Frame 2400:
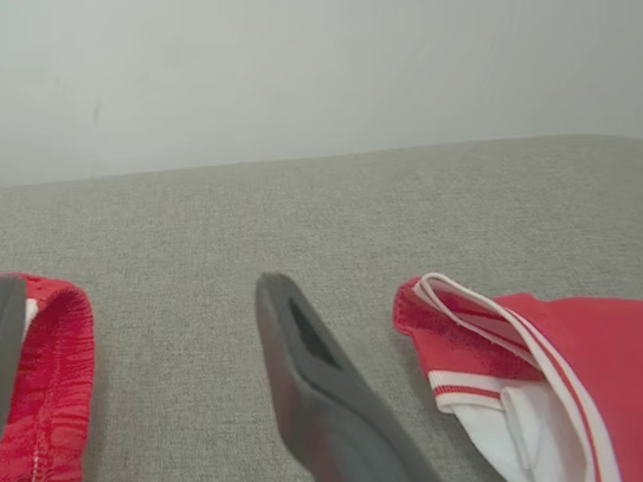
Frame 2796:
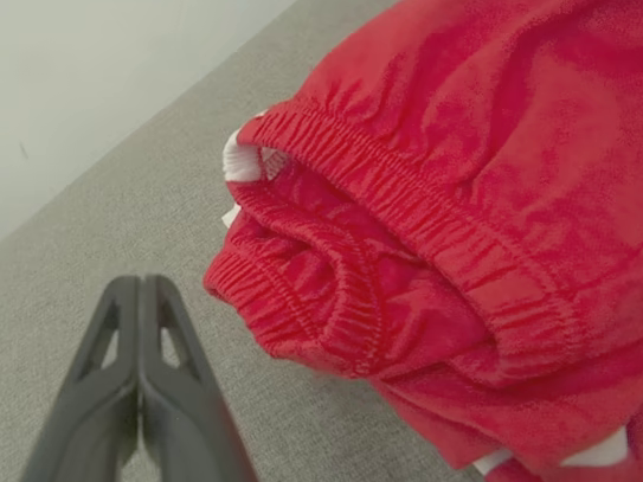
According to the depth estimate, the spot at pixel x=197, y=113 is 38.8 cm from the camera.
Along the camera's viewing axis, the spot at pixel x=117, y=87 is 51.2 cm out.
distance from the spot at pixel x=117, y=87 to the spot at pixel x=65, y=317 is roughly 30.1 cm
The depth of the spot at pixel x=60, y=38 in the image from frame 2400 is 46.2 cm.
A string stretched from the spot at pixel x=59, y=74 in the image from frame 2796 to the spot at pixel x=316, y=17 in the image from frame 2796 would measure 23.5 cm.
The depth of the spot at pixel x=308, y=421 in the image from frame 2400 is 8.2 cm.
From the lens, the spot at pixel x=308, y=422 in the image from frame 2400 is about 8.2 cm away.
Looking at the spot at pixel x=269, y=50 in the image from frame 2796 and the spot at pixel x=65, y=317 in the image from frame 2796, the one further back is the spot at pixel x=269, y=50 in the image from frame 2796.
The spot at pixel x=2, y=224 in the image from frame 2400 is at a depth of 32.0 cm.
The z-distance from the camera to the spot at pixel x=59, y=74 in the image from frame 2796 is 48.4 cm.
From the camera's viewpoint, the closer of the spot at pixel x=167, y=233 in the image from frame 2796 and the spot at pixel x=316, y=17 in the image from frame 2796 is the spot at pixel x=167, y=233 in the image from frame 2796.
